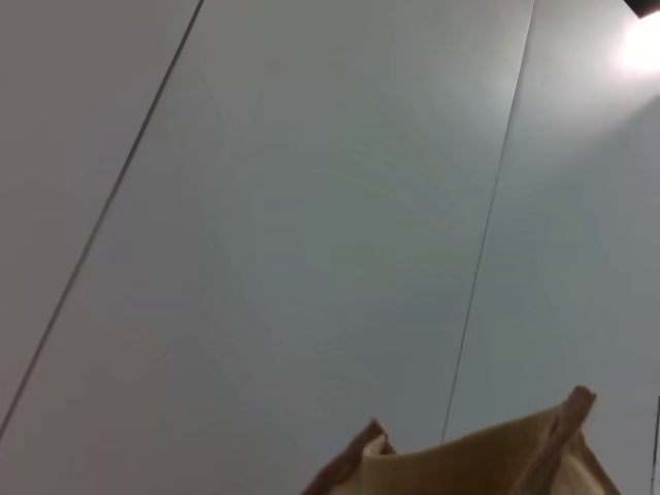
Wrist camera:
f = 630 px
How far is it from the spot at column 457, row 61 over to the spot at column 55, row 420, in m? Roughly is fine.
0.58 metres.

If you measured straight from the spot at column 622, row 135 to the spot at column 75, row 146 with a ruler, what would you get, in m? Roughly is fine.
0.81 metres.

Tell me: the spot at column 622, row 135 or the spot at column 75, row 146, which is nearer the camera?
The spot at column 75, row 146.

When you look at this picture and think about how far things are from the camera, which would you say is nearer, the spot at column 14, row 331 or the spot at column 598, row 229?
The spot at column 14, row 331.

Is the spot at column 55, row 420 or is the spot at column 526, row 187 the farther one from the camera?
The spot at column 526, row 187.

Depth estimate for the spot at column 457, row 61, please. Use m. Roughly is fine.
0.75 metres.

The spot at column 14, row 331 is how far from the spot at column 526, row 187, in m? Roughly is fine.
0.61 metres.

